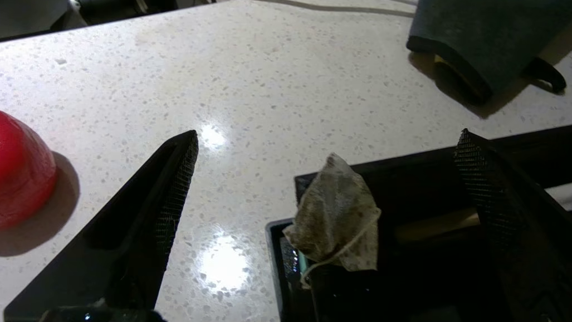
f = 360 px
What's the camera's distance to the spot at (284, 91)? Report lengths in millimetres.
299 mm

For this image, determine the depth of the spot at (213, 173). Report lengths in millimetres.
267 mm

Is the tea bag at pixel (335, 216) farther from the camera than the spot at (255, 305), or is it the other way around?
the spot at (255, 305)

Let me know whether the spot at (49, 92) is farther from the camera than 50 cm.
no

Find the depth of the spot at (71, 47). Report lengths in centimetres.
34.0 cm

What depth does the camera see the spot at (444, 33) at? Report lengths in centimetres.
27.4 cm

